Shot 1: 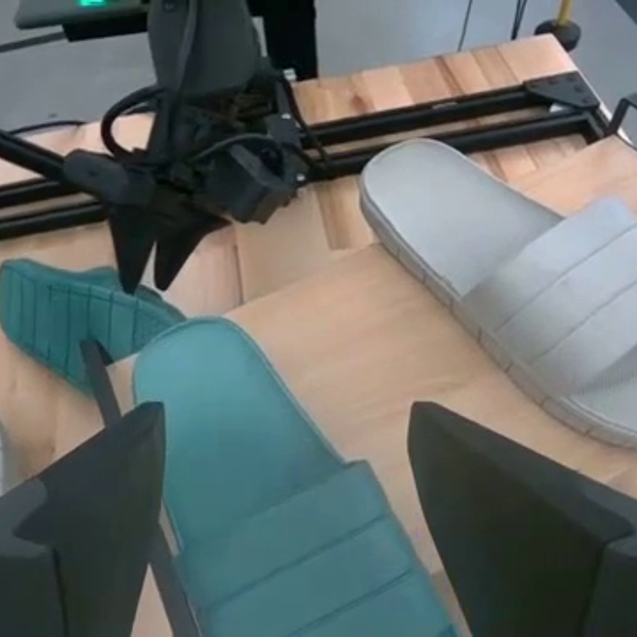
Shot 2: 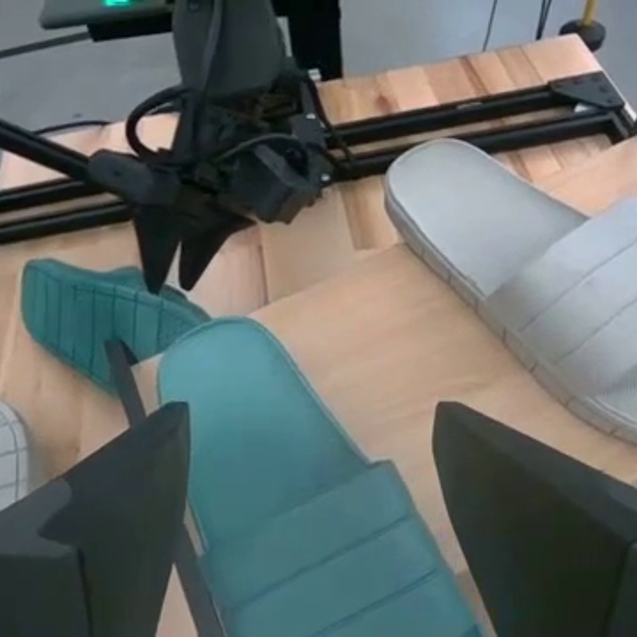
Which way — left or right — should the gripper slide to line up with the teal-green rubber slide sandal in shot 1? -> Left
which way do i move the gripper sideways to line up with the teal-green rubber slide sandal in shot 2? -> Left
